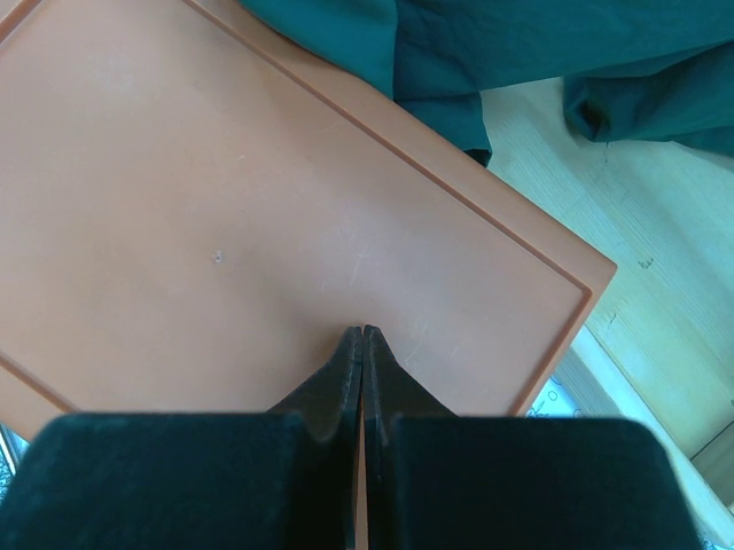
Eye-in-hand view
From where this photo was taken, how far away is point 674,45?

18 centimeters.

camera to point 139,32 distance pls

15 centimeters.

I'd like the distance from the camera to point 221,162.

15 centimeters.

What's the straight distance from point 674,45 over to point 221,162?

18 centimeters.

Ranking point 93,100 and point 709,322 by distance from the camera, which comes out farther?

Point 709,322.

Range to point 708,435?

30 centimeters.

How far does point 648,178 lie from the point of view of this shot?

32 centimeters.

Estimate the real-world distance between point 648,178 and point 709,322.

11 centimeters.

